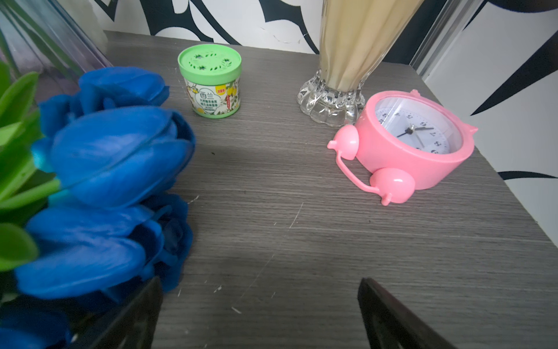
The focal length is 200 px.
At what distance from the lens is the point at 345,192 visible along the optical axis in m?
0.187

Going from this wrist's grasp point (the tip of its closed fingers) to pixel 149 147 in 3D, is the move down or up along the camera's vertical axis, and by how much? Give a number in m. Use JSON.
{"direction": "up", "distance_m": 0.059}

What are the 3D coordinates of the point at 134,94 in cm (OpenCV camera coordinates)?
(-8.4, -4.8, 12.2)

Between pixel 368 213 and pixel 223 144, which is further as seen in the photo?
pixel 223 144

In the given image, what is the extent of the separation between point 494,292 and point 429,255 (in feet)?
0.146

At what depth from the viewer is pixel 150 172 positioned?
2.46 inches

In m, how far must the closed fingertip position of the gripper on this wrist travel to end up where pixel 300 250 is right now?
0.061

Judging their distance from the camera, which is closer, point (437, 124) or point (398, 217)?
point (398, 217)

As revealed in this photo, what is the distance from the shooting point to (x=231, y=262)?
0.142 m

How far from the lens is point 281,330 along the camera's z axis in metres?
0.120

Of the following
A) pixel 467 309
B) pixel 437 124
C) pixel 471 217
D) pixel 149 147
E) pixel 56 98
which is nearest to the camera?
pixel 149 147

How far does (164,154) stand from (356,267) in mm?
148

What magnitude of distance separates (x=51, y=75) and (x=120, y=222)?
146mm

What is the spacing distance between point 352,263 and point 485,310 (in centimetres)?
9.2

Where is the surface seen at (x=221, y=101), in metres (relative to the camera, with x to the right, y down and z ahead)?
(-0.052, -0.075, 0.214)

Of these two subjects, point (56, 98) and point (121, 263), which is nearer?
point (121, 263)

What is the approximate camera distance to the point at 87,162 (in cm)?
5.9

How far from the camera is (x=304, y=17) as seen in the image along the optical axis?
13.61 inches

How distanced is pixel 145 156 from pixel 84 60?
16.5 centimetres

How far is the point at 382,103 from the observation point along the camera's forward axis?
21.5cm

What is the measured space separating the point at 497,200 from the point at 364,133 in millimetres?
147

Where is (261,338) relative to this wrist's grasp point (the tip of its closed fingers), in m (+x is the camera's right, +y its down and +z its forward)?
(-0.005, 0.041, 0.022)

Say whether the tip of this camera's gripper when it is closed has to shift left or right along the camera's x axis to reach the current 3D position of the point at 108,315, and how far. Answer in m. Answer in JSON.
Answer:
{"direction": "left", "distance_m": 0.058}

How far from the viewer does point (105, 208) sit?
66 mm

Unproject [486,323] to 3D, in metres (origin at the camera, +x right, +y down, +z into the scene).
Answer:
(0.147, 0.093, 0.132)

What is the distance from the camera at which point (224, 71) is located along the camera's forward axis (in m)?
0.197

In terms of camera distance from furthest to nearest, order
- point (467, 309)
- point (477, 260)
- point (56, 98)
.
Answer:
point (477, 260)
point (467, 309)
point (56, 98)
